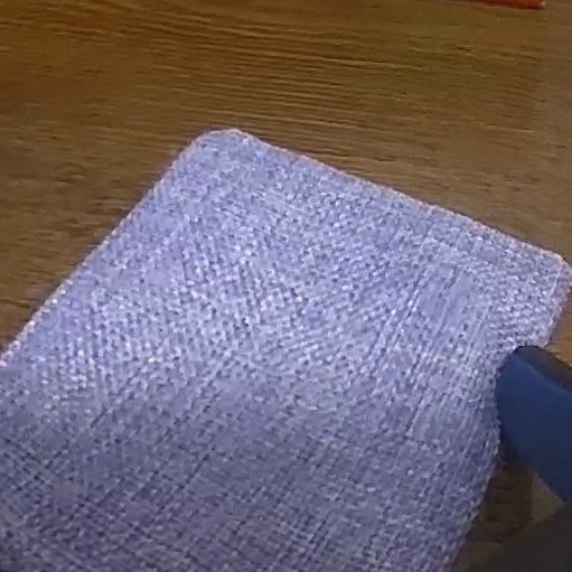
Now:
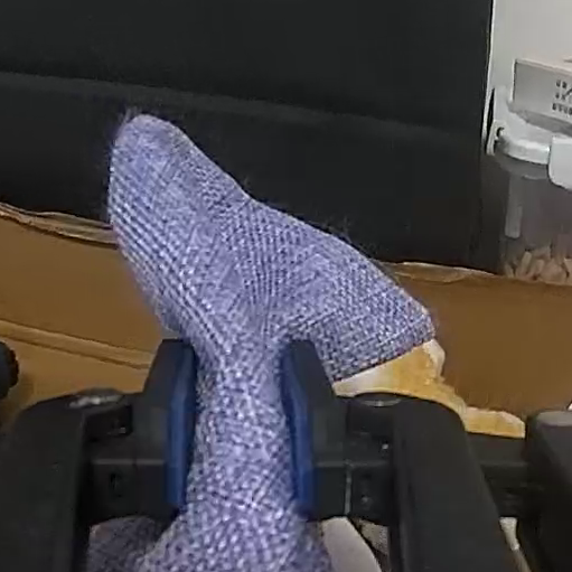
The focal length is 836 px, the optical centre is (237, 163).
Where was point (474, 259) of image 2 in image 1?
out of view
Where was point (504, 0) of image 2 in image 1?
out of view
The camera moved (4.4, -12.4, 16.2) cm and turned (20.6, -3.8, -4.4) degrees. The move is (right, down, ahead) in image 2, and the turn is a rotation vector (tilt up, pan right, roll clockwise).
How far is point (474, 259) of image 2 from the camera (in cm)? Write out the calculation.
Match in image 1: out of view, so can't triangulate
Depth by eye ≈ 31.9 cm
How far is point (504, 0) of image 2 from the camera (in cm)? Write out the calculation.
Match in image 1: out of view, so can't triangulate
Depth by eye ≈ 39.7 cm
